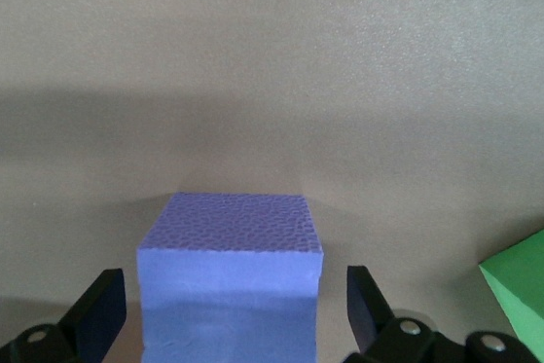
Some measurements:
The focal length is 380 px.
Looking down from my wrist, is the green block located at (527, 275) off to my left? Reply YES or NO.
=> NO
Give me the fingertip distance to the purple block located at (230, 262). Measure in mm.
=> 54 mm
